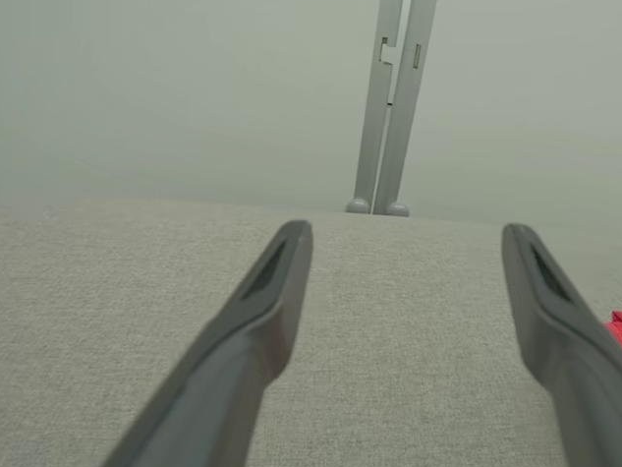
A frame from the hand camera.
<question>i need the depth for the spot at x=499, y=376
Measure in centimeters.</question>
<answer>roughly 28.7 centimeters</answer>
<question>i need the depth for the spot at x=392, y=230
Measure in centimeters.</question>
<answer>roughly 45.8 centimeters</answer>
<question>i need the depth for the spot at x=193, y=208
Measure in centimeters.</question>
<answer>roughly 46.8 centimeters</answer>
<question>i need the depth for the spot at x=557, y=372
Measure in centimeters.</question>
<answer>roughly 7.5 centimeters</answer>
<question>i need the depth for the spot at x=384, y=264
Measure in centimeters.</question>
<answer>roughly 39.2 centimeters</answer>
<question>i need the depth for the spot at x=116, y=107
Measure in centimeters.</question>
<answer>roughly 74.8 centimeters</answer>
